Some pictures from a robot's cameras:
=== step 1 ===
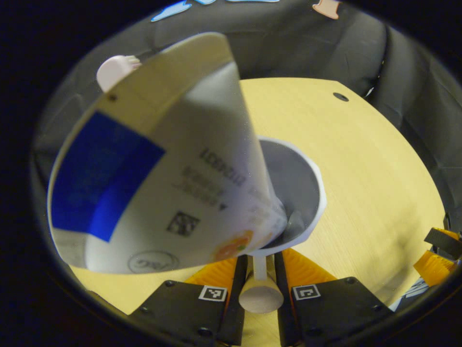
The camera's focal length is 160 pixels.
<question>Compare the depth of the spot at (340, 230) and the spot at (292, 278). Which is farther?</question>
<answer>spot at (340, 230)</answer>
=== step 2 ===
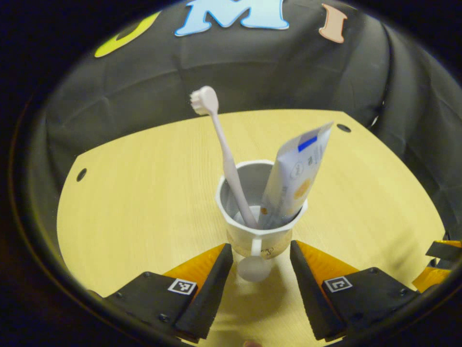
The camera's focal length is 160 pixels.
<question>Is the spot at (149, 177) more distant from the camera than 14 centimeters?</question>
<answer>Yes</answer>
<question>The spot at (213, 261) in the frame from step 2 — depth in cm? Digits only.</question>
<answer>9.9</answer>
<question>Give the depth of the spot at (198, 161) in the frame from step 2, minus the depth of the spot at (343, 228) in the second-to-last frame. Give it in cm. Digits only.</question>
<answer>13.3</answer>
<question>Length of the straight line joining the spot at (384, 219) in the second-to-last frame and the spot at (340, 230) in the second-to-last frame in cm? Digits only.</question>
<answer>10.8</answer>
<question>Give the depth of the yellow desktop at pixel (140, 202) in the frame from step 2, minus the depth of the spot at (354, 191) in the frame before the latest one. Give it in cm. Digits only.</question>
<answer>5.8</answer>
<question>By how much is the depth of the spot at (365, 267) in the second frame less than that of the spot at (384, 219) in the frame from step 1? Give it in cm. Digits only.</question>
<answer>2.1</answer>
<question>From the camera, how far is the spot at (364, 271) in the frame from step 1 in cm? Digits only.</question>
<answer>11.3</answer>
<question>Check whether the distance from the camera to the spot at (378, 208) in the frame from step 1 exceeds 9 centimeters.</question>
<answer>Yes</answer>
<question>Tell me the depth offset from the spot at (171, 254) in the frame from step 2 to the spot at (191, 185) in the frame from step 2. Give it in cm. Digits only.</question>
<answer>7.5</answer>
